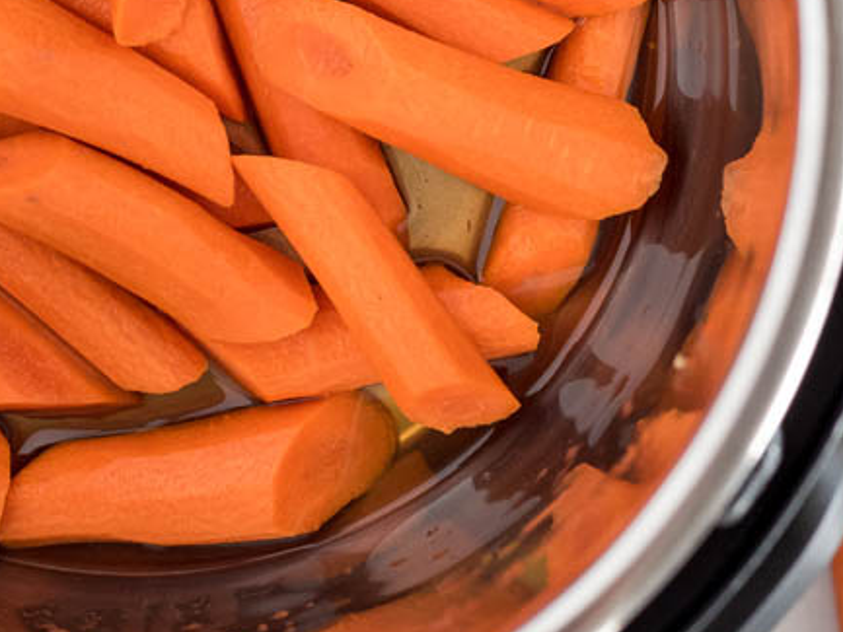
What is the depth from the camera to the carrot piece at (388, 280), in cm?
68.5
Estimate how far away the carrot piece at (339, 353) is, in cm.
69.7
